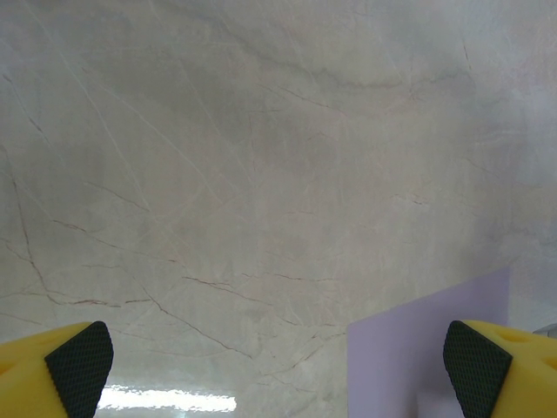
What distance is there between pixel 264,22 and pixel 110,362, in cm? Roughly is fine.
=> Looks like 15 cm.
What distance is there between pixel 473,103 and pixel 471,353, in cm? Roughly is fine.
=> Looks like 23 cm.
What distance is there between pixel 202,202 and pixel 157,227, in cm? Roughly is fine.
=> Looks like 2 cm.
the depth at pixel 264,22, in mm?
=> It's about 155 mm away.
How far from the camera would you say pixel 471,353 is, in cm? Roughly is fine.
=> 8 cm from the camera.
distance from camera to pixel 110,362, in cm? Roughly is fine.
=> Roughly 9 cm from the viewpoint.
